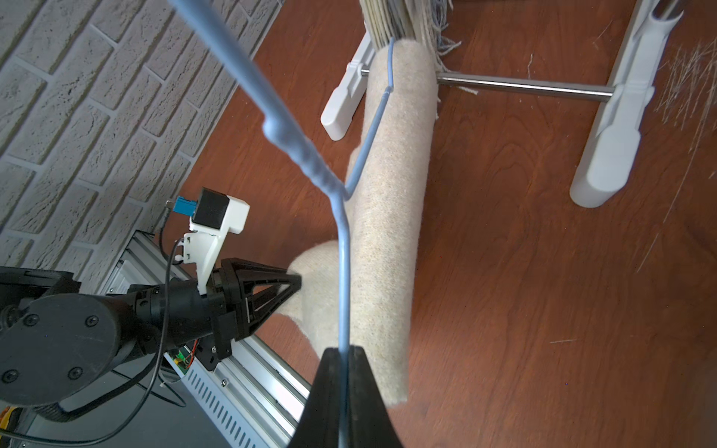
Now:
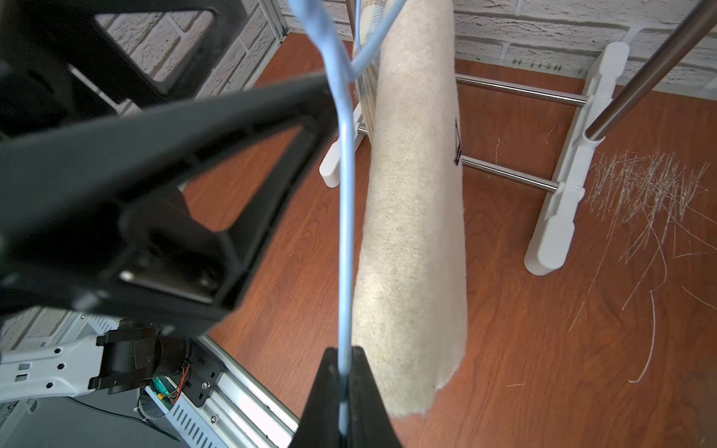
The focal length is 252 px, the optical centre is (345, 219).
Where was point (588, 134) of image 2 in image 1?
[657, 14]
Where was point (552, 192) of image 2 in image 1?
[607, 100]
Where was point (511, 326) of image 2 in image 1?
[554, 272]
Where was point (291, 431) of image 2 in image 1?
[302, 397]
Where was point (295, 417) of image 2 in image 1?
[304, 382]
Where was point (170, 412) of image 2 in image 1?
[186, 376]
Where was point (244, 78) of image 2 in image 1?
[247, 47]
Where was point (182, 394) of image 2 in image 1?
[195, 359]
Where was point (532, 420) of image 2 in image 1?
[586, 382]
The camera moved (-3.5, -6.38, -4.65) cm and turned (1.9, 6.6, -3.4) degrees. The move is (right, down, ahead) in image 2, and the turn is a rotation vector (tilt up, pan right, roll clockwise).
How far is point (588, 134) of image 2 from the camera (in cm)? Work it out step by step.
Match in image 1: (657, 14)
Lens distortion: small, but non-square pixels can throw off triangulation
Estimated depth ≈ 36.0 cm
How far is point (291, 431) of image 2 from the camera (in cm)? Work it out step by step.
Match in image 1: (302, 397)
Lens distortion: small, but non-square pixels can throw off triangulation
Estimated depth ≈ 38.6 cm
